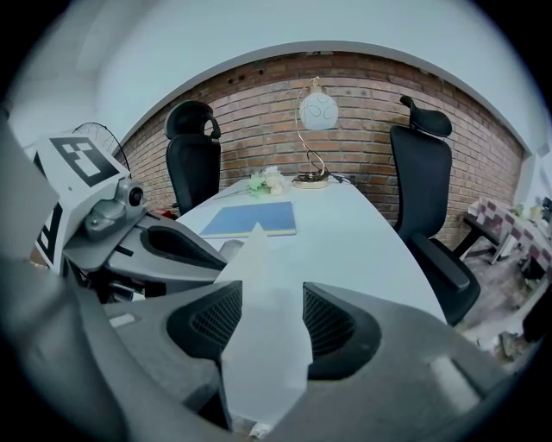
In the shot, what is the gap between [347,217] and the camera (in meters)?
0.28

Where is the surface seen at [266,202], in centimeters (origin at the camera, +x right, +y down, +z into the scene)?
(-2.4, -5.3, 40.2)

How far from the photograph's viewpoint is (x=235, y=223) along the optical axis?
0.962ft

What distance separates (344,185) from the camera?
48.4cm

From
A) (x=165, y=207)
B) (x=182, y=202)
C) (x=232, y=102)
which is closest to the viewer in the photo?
(x=182, y=202)

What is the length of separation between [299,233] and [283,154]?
597 millimetres

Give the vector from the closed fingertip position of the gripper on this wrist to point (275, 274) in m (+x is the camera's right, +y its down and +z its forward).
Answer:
(0.008, 0.023, 0.067)

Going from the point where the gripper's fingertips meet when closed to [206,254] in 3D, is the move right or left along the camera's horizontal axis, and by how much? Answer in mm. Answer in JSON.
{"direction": "left", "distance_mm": 61}

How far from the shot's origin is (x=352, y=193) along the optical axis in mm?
399

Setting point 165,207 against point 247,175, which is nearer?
point 247,175

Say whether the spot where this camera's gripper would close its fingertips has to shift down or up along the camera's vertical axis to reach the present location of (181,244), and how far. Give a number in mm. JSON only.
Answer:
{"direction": "up", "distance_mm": 27}

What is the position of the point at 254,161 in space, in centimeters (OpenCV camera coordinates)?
(-12.6, -35.3, 75.6)

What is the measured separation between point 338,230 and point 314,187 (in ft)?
0.89

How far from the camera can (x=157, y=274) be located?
69 mm

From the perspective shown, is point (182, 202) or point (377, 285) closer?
point (377, 285)

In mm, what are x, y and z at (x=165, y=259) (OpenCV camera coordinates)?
(-85, 31, 82)

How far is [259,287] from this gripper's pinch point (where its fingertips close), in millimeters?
62

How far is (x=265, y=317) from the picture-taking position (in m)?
0.12

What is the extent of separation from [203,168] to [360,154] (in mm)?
788

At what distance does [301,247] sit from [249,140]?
0.73 m

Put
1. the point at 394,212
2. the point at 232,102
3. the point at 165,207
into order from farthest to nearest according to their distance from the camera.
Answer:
1. the point at 165,207
2. the point at 394,212
3. the point at 232,102

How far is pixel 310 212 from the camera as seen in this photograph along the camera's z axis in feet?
1.04

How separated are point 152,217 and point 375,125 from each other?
2.961 feet

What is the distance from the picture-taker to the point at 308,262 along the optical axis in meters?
0.19

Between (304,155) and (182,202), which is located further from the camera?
(304,155)

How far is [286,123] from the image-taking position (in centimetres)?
60.8

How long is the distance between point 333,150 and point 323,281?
696 mm
